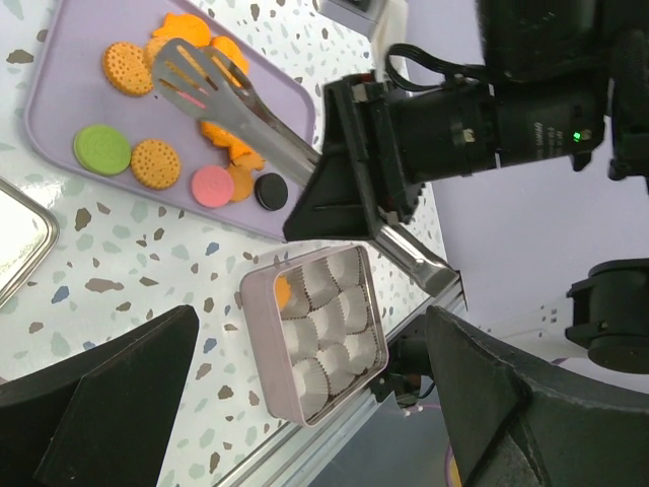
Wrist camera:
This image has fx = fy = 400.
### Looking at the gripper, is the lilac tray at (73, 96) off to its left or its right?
Left.

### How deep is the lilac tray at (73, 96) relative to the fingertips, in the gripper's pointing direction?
About 24.0 cm.

